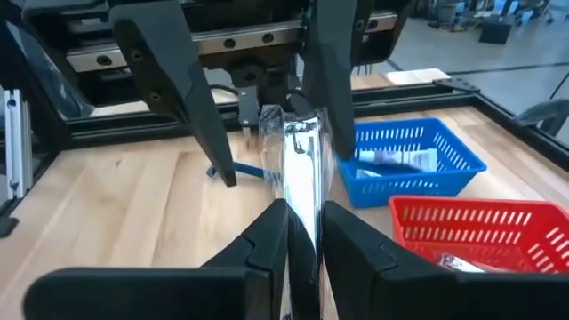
Input: What depth would a depth sensor at the camera report for the wrapped razor at <300, 156> in centimetres? Format: JSON
Output: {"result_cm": 10.4}
Input: how far away is the spot at <293, 176> from the camera in this shot
[centimetres] Format: JSON
Output: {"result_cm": 10.2}
Input: Can you estimate how far the spot at <282, 144> is from the wrapped razor at <300, 156> in centimetres? Format: JSON
Output: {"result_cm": 0.9}
Input: Is it more than 6.8 centimetres from the camera to the spot at <100, 284>? Format: JSON
Output: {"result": false}
Input: Is the spot at <282, 144> out past 4 centimetres from the camera? Format: JSON
Output: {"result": true}
